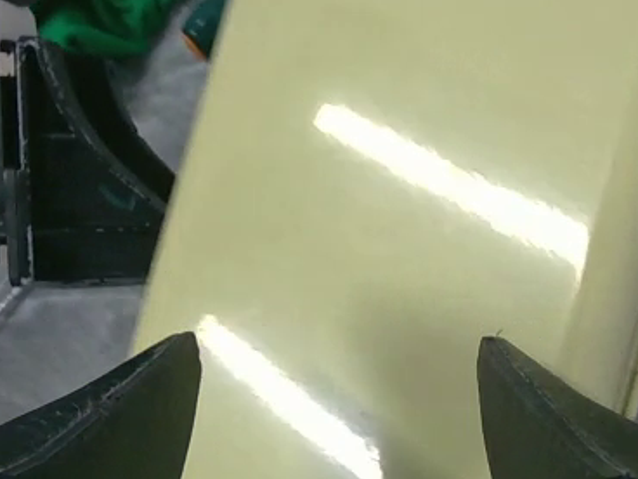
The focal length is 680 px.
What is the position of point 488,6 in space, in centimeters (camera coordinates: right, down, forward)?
(4.6, -6.3, 18.5)

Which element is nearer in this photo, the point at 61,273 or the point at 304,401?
the point at 304,401

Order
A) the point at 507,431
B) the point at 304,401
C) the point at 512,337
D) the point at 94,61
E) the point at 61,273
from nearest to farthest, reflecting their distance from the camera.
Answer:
1. the point at 507,431
2. the point at 512,337
3. the point at 304,401
4. the point at 61,273
5. the point at 94,61

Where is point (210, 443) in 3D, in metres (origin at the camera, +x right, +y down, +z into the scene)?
(-0.032, 0.061, 0.204)

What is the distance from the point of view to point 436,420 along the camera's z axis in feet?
0.57

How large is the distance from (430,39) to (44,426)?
14.4cm

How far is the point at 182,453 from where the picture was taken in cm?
13.7

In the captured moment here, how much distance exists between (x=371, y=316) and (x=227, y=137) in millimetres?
75

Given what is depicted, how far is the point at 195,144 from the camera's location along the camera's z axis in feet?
0.73

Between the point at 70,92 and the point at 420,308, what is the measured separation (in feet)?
0.60

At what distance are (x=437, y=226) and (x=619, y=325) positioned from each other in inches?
2.05

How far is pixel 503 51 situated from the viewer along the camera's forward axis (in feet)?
0.59

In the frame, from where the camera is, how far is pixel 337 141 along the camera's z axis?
0.20 meters

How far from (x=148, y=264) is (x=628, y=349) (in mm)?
209

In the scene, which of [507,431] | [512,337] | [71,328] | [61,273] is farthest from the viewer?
[71,328]

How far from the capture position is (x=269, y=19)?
21.7cm

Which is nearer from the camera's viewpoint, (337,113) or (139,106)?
(337,113)

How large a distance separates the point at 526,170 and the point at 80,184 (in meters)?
0.20

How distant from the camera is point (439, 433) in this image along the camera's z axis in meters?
0.17

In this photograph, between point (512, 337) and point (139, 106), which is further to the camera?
point (139, 106)

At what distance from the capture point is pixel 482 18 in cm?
18.5

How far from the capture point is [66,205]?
29.5cm

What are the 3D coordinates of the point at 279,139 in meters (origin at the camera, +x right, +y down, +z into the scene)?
(-0.011, -0.030, 0.208)
